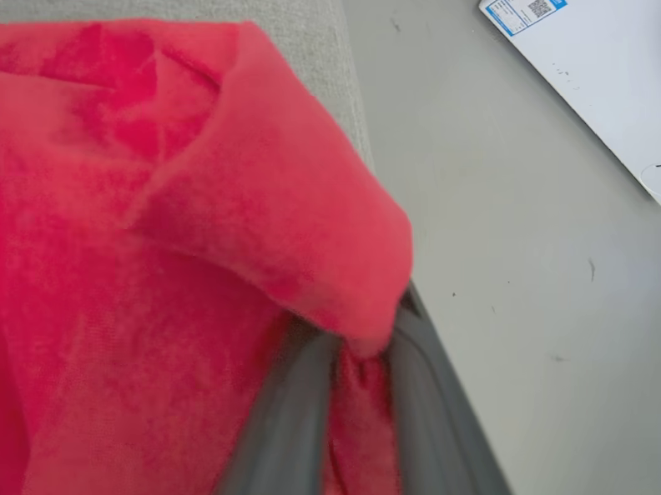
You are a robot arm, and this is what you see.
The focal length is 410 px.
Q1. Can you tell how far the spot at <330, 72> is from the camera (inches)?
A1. 7.1 inches.

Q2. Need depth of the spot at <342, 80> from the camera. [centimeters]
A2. Its depth is about 18.3 centimeters.

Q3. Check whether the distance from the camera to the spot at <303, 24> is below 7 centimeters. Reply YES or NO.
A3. NO

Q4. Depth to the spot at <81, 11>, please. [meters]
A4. 0.135 meters or so.

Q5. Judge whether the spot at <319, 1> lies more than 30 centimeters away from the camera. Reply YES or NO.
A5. NO

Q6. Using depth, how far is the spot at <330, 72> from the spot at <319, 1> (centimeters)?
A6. 3.4 centimeters or so.

